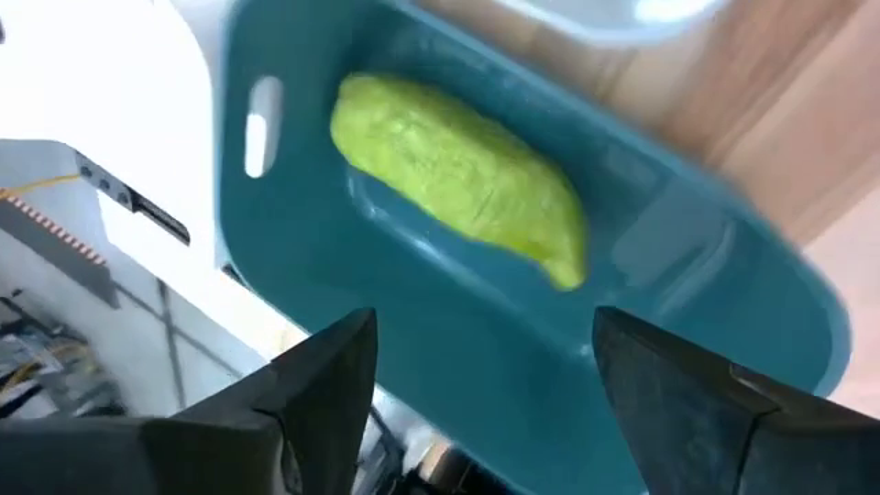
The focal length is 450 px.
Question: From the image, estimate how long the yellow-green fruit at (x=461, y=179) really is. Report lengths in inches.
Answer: Approx. 4.6 inches

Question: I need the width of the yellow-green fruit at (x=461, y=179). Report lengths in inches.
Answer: Approx. 1.7 inches

